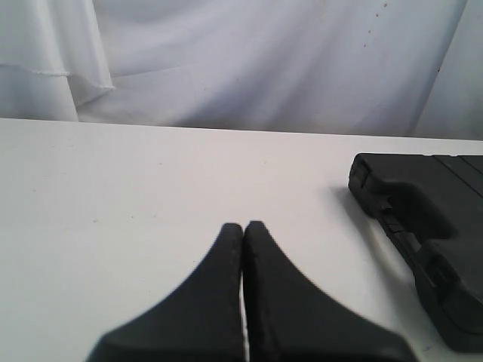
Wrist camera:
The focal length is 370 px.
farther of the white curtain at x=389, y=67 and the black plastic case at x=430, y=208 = The white curtain
